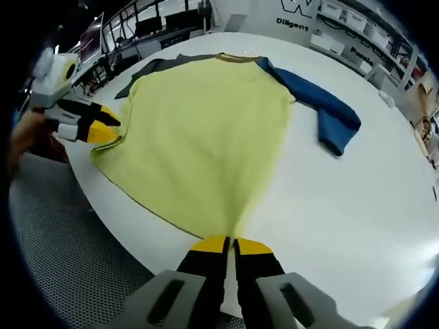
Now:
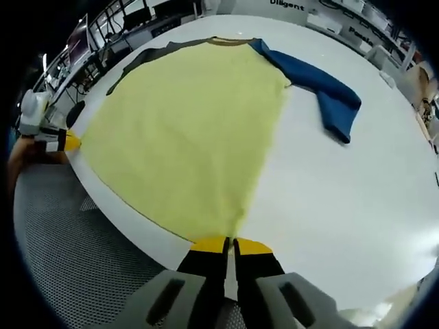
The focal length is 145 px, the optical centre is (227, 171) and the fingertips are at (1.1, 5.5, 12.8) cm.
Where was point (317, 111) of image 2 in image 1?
[317, 127]
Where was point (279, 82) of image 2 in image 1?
[285, 98]
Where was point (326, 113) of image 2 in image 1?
[325, 130]
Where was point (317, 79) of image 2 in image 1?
[319, 98]
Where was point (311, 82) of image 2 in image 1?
[314, 100]
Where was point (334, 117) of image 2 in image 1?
[333, 134]
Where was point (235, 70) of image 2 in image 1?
[242, 85]
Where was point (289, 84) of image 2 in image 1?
[293, 100]
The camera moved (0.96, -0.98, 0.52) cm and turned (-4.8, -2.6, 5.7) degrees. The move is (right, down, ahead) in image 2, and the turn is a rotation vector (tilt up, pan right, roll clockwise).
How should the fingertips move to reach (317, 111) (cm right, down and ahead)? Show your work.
Same point in image 1: (317, 127)
Lens distortion: too large to triangulate
Estimated depth ≈ 17.6 cm
Right of the camera ≈ 13.7 cm
Down from the camera ≈ -9.2 cm
From the fingertips = (right, down, depth) - fingertips = (13.7, -9.2, 17.6) - (1.1, 5.5, 12.8) = (12.6, -14.7, 4.8) cm
Between the fingers? no
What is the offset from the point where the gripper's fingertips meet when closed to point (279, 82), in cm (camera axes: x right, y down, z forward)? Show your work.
Same point in image 1: (285, 98)
Lens distortion: too large to triangulate
Estimated depth ≈ 20.1 cm
Right of the camera ≈ 8.9 cm
Down from the camera ≈ -15.2 cm
From the fingertips = (right, down, depth) - fingertips = (8.9, -15.2, 20.1) - (1.1, 5.5, 12.8) = (7.8, -20.7, 7.3) cm
Between the fingers? no
